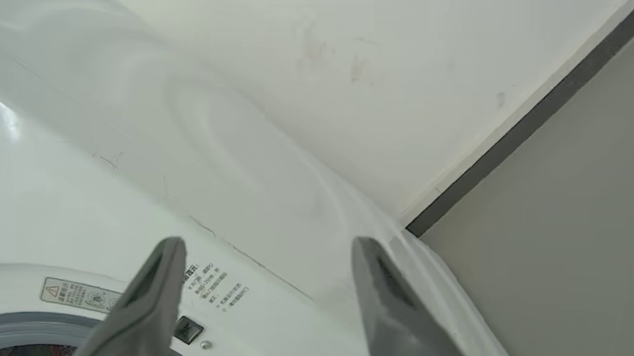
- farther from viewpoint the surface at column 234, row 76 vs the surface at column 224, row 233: surface at column 234, row 76
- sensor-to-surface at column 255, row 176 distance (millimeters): 465
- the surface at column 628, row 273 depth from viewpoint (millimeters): 612
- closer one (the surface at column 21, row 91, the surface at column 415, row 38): surface at column 21, row 91
